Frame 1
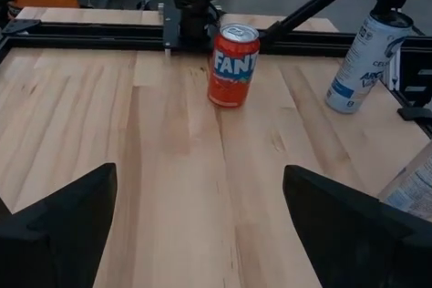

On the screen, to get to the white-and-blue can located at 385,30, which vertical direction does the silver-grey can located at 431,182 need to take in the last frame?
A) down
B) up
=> B) up
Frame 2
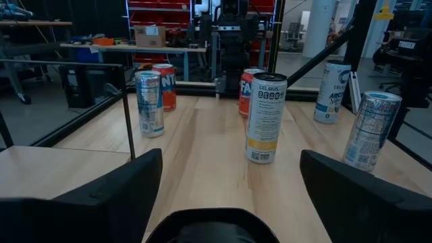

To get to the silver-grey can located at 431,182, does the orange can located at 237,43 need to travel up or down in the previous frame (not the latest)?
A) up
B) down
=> B) down
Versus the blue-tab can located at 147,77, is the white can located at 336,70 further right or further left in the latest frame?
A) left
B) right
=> B) right
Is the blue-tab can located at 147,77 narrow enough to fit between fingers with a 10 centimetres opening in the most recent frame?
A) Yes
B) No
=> A) Yes
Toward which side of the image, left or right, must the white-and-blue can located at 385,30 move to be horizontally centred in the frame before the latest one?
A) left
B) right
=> A) left
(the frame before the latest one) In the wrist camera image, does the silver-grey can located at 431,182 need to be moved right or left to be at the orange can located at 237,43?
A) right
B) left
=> B) left
